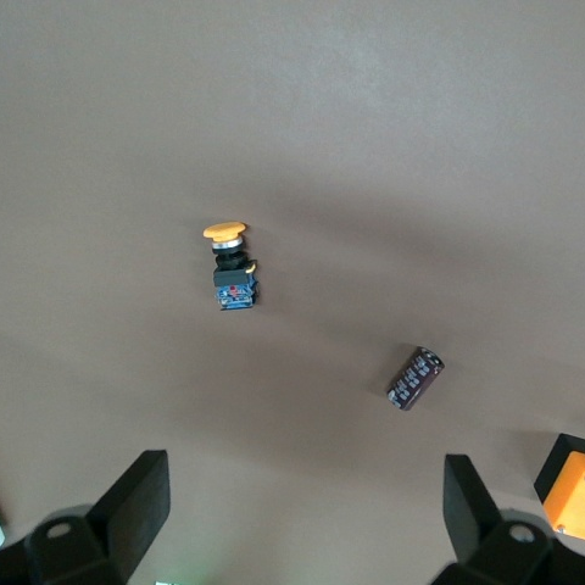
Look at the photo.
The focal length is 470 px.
If a tape measure were stretched from the dark cylinder at (414, 378) to the orange-yellow-capped button at (230, 268), which way would it unroll in the image, right or left? Answer: Left
Taking image rows numbered from the top, is the row of the orange-yellow-capped button at (230, 268) minus the row of the dark cylinder at (414, 378) positive or negative? Answer: Negative
Rotate the picture so its left edge becomes the top. Is the dark cylinder at (414, 378) now below or above the orange-yellow-capped button at (230, 268)? Answer: Below
